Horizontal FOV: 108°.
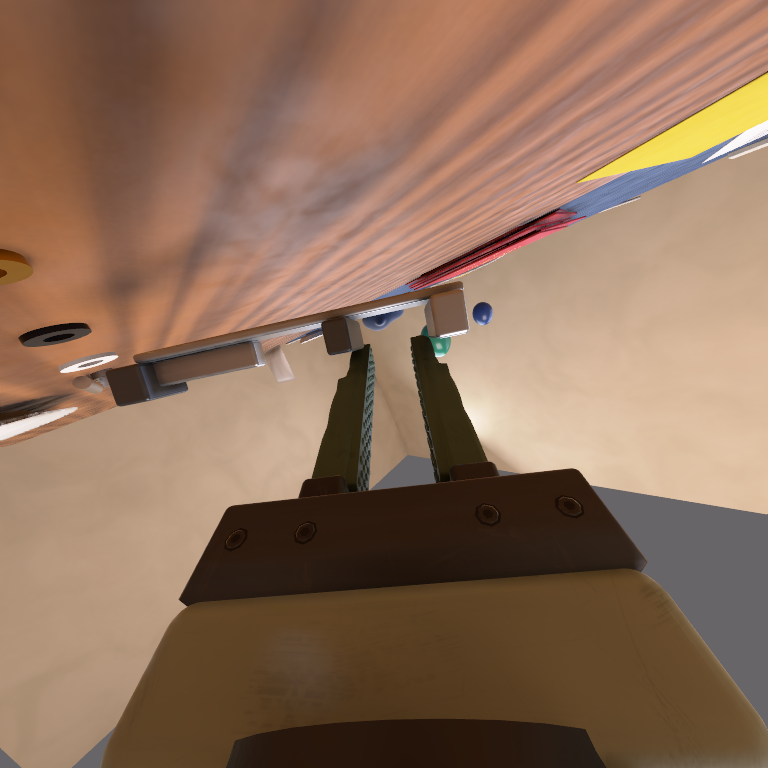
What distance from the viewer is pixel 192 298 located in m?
0.222

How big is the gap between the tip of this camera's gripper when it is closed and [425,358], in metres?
0.037

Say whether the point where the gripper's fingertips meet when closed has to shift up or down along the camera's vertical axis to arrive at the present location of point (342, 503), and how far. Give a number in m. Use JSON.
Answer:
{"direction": "down", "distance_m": 0.045}

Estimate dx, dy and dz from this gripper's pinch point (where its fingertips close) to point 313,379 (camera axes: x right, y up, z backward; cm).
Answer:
(-79.7, 3.2, -294.6)

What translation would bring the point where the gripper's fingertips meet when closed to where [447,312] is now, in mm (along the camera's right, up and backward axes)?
(21, 10, 55)

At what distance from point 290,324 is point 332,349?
0.026m

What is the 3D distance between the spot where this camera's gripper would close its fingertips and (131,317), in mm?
203

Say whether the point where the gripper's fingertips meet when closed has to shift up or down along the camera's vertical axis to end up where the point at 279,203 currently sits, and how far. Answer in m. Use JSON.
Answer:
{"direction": "up", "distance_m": 0.070}

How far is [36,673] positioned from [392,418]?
3387 millimetres

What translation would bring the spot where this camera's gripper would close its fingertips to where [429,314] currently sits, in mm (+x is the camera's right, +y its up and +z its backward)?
(16, 13, 41)

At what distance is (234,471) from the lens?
8.322 ft

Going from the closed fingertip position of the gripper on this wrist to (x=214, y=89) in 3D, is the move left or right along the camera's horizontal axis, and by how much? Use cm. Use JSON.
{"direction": "left", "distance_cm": 4.9}

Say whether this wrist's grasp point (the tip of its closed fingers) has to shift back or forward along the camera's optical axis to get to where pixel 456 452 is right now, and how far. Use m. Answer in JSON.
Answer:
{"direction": "back", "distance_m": 0.086}

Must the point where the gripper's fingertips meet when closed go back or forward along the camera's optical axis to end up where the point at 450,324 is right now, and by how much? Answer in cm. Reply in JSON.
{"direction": "back", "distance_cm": 5.4}

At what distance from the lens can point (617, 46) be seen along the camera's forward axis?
120 mm

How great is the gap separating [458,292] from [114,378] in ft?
0.572

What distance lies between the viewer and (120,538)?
6.652ft

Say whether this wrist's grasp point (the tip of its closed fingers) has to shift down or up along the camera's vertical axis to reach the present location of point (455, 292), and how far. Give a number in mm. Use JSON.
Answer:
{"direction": "up", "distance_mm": 18}

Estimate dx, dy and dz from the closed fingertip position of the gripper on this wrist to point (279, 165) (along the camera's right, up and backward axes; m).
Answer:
(-0.046, 0.068, 0.058)

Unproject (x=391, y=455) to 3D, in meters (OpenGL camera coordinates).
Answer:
(0.102, -0.973, -3.769)
